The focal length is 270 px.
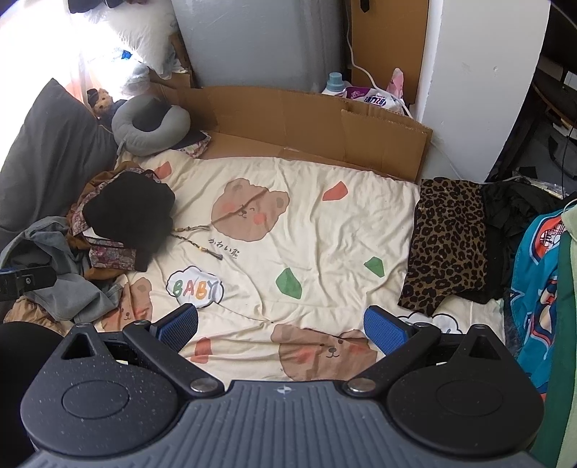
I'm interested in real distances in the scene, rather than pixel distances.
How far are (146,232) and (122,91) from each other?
64.6cm

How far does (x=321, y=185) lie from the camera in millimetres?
764

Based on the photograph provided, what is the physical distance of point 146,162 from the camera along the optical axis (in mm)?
835

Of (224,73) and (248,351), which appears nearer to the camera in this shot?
(248,351)

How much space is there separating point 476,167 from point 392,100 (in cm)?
30.7

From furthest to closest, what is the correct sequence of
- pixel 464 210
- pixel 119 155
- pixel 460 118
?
pixel 119 155
pixel 464 210
pixel 460 118

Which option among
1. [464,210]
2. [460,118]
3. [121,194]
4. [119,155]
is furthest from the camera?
[119,155]

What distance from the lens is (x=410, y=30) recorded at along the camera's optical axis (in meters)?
0.575

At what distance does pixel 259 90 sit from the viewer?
2.429ft

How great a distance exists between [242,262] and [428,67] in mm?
713

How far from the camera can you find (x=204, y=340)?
0.563 metres

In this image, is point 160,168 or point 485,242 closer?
point 485,242

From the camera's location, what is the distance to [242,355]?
54.4 centimetres

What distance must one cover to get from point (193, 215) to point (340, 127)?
0.505 metres

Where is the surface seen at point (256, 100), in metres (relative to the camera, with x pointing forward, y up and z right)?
(0.779, 0.463, -0.085)

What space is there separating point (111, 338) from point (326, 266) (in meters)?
0.584

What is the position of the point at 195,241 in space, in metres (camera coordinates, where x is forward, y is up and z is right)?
(0.715, 0.003, -0.244)

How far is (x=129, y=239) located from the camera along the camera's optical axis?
0.655 m

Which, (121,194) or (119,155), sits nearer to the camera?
(121,194)

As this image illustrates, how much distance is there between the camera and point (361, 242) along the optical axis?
25.75 inches

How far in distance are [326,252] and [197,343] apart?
1.258ft

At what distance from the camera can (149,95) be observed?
84.3cm

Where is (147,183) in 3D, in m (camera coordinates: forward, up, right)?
(0.737, 0.182, -0.420)
